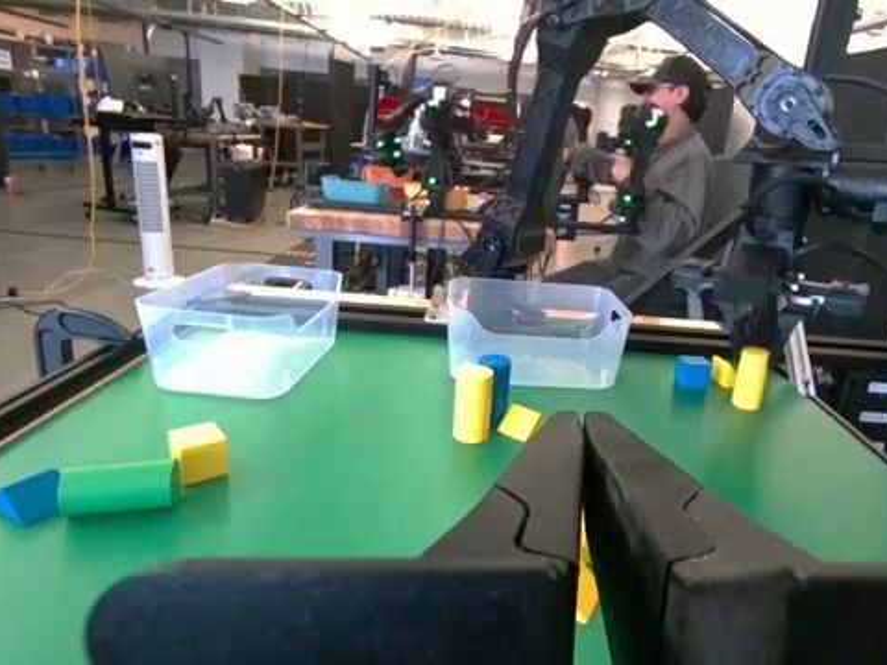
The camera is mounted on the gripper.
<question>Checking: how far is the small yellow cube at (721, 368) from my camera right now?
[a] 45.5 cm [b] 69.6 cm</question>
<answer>[b]</answer>
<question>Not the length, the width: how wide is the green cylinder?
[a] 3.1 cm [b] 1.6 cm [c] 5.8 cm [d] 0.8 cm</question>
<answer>[a]</answer>
